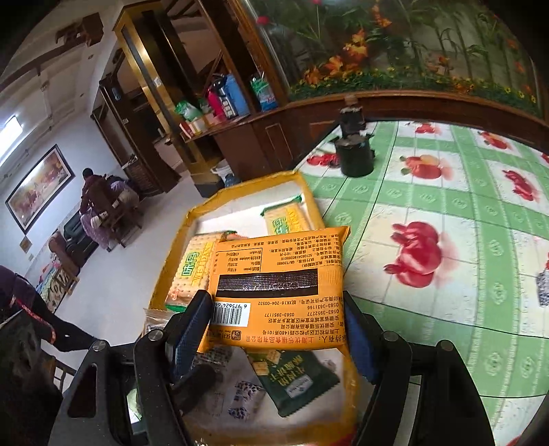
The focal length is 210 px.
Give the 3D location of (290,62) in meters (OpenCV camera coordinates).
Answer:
(0.122, -1.096, 0.987)

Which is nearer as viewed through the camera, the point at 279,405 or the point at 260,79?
the point at 279,405

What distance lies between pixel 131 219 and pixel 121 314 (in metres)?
1.70

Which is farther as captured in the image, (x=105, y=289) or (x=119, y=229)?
(x=119, y=229)

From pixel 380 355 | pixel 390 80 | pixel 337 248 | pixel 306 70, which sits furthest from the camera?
pixel 306 70

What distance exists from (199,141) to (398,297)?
81.90 inches

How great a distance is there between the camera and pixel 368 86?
0.86m

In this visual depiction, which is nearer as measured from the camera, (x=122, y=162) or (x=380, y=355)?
(x=380, y=355)

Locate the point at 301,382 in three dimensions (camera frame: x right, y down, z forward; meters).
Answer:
(0.022, 0.109, 0.129)

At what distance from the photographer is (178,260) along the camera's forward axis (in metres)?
0.27

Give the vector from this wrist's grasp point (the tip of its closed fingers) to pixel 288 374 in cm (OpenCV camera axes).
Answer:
(1.2, 6.9, 0.7)

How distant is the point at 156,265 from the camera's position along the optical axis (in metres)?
1.81

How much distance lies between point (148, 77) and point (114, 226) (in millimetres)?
2146

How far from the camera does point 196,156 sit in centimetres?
193.1

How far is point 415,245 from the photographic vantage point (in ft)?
0.61

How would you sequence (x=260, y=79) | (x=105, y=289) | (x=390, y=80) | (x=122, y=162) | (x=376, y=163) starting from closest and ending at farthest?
(x=376, y=163), (x=390, y=80), (x=260, y=79), (x=105, y=289), (x=122, y=162)

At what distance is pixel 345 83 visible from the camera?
913 mm

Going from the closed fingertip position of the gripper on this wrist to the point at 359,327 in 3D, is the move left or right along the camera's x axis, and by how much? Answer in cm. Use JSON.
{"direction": "right", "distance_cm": 3.7}

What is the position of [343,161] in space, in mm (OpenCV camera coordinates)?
(114, -118, 303)

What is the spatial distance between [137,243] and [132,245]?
104 mm

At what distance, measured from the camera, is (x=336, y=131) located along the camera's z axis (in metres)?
0.47

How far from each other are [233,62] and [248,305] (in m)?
1.57

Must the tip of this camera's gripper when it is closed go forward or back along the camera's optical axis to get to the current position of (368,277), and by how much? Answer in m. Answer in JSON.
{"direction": "forward", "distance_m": 0.057}

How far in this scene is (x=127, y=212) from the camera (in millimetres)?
2580

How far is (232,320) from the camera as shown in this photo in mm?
111

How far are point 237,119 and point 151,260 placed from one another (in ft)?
5.20

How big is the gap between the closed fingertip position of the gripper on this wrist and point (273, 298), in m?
0.02
